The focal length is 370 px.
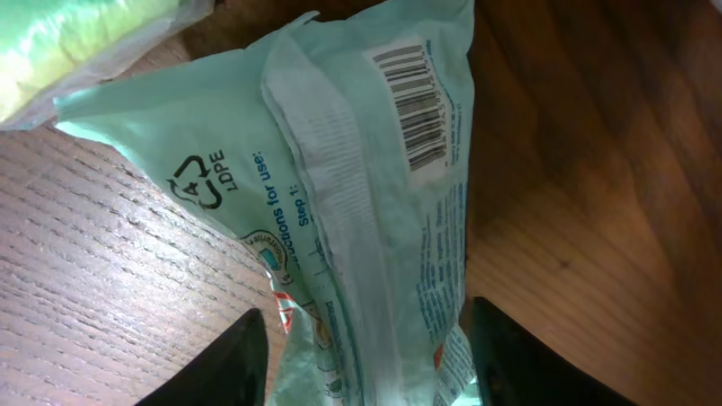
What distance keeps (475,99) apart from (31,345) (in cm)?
14.1

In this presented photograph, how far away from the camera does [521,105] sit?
3.97 inches

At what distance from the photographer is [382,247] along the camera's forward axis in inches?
3.30

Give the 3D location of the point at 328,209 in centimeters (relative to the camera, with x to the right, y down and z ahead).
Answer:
(-0.6, 0.2, 7.7)

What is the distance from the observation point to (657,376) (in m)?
0.162

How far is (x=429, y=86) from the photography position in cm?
8.1

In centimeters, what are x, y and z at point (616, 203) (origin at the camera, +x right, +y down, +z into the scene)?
(8.5, 0.1, 12.0)

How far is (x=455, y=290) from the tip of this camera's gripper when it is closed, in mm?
28

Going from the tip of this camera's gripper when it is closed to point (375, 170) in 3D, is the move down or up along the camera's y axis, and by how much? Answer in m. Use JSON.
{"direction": "up", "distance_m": 0.041}

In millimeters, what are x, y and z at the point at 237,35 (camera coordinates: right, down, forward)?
(-27, -38, 83)

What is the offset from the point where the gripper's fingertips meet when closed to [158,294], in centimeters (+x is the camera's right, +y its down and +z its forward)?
(-5.6, -0.8, 0.8)

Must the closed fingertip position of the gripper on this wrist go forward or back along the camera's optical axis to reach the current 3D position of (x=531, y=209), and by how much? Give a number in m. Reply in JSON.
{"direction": "forward", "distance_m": 0.020}

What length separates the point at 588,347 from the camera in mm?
146

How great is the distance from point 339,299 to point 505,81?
0.071 meters

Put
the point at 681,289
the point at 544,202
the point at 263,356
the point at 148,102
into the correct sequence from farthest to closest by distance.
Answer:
the point at 681,289 > the point at 544,202 > the point at 263,356 > the point at 148,102

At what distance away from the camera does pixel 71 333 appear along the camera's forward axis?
10.2 cm

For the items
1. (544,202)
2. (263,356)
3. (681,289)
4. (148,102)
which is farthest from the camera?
(681,289)

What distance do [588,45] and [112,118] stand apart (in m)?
0.115

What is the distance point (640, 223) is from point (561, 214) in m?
0.033

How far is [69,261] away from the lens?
0.094 m

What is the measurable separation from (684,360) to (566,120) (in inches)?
5.44

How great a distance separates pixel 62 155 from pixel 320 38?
0.066 m

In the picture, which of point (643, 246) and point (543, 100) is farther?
point (643, 246)

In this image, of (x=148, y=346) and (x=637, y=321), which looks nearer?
(x=148, y=346)

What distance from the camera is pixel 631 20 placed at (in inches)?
3.81

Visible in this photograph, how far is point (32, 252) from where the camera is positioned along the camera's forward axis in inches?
3.61
